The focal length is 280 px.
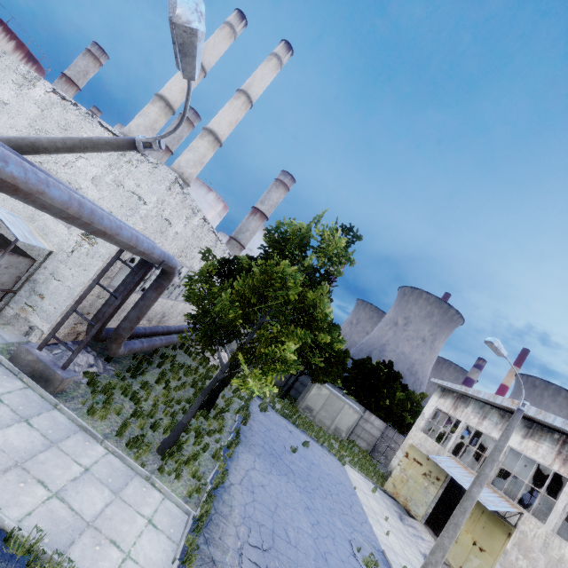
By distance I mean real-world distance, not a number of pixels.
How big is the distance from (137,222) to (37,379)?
234 inches

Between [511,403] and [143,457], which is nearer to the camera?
[143,457]

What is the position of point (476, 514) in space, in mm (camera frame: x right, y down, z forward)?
(11269, 13507, 16656)

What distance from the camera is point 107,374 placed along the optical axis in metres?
11.4

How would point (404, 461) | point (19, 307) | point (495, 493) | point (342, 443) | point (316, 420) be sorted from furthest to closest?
point (316, 420) > point (342, 443) > point (404, 461) > point (495, 493) > point (19, 307)

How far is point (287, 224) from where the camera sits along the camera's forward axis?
10445 mm

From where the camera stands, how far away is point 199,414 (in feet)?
42.4

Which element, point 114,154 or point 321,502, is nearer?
point 114,154

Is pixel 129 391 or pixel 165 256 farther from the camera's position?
pixel 129 391

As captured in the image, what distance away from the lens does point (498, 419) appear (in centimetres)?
1934

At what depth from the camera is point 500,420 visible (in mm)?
19125

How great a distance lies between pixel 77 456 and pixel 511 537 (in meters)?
20.2

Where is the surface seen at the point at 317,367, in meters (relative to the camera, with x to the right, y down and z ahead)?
(3.15, 7.94, 26.88)

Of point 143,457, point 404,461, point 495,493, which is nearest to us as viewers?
point 143,457

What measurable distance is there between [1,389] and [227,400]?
11.1 m

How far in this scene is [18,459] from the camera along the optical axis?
6.18 metres

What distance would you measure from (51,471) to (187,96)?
830 cm

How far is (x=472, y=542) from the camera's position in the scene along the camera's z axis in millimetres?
15867

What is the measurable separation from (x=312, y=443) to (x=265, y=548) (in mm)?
13522

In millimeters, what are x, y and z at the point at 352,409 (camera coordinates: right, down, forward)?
(6641, 12126, 27422)

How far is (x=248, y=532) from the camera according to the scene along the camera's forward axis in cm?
877

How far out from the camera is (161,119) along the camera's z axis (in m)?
32.8

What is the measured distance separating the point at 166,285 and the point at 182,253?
16.8ft
